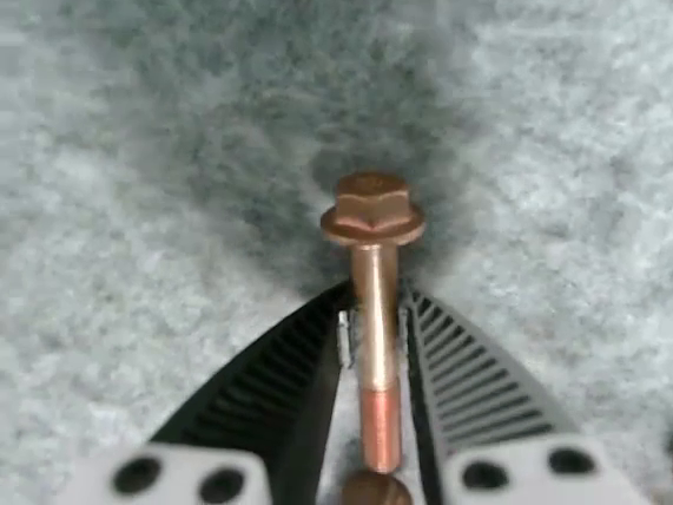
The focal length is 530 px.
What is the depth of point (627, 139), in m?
0.11
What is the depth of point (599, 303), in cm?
12.1
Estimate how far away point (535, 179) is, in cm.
11.1
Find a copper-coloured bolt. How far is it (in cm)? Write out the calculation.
Location: (370, 486)
Opposite edges: (343, 487), (406, 487)
Size in pixels = 406 - 343 = 63 px
Real size: about 1.6 cm
Distance = focal length * real size / size in pixels = 530 * 1.6 / 63 = 13.5 cm
